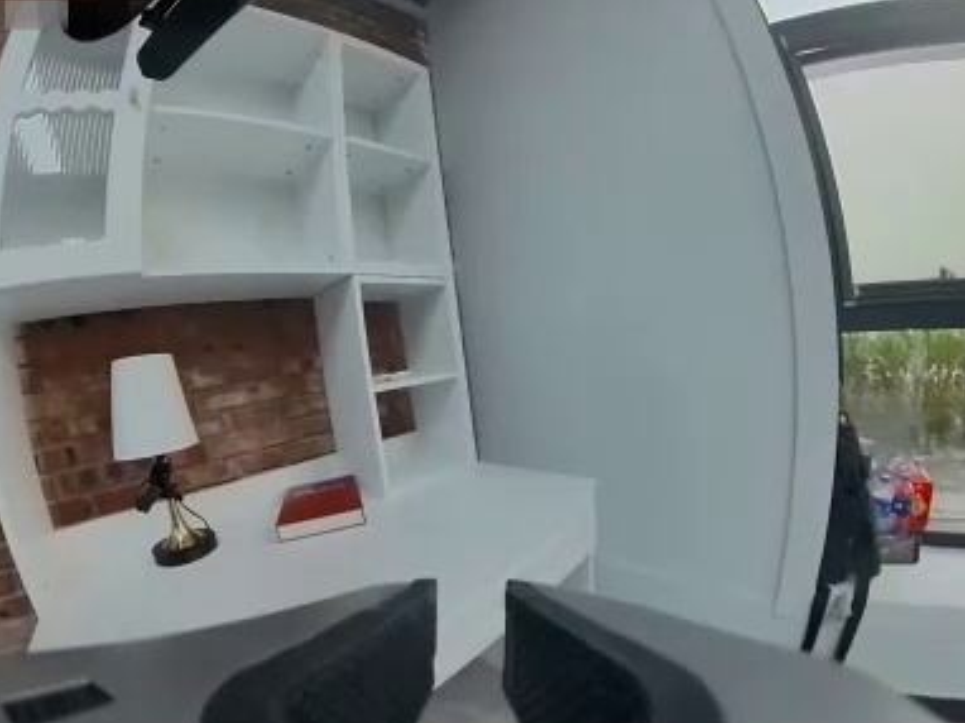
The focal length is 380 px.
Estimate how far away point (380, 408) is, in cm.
116.2
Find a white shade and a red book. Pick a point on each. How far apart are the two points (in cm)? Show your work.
White shade: at (155, 420), depth ≈ 54.2 cm
Red book: at (322, 501), depth ≈ 76.8 cm
Difference in the image plane ≈ 28.8 cm
Depth difference = 76.8 - 54.2 = 22.6 cm
Total distance = √(difference in the image plane² + depth difference²) = √(28.8² + 22.6²) = 36.6 cm
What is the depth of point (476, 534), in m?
0.648
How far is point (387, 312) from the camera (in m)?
1.178
